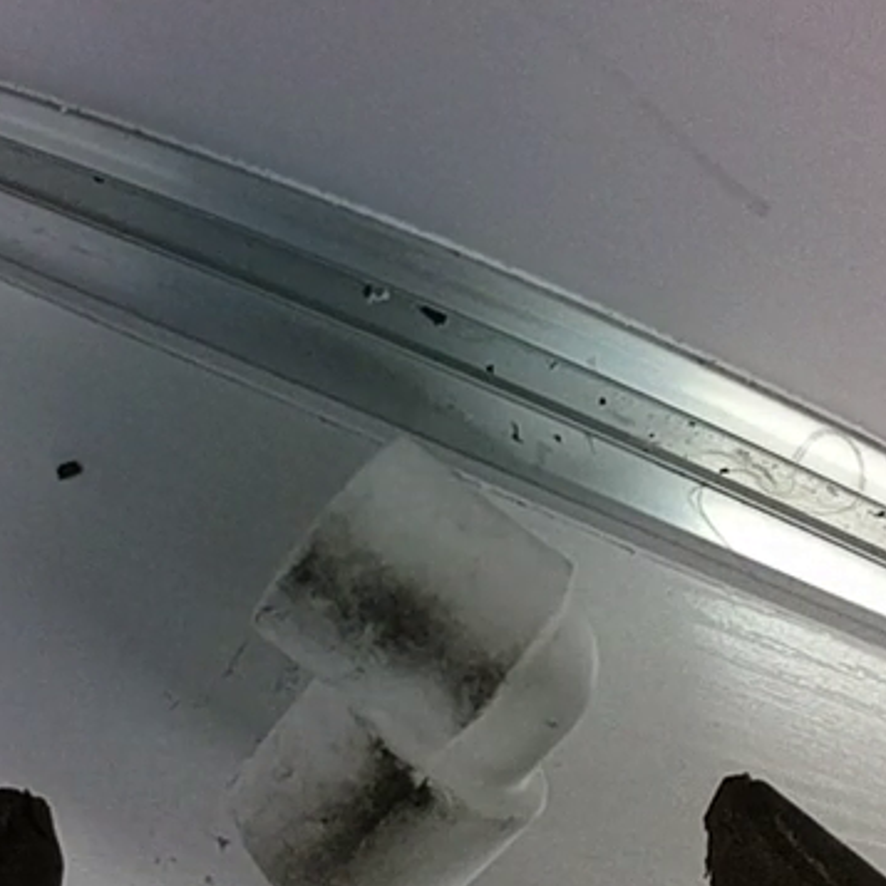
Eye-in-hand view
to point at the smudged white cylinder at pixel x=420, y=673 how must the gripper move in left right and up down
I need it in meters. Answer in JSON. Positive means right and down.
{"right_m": 0.003, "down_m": -0.015}
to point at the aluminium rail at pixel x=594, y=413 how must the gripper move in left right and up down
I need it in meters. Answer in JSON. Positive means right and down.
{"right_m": 0.032, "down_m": -0.029}
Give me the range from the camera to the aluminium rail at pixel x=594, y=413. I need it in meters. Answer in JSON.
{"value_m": 0.131}
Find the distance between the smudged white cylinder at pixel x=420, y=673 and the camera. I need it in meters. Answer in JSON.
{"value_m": 0.100}
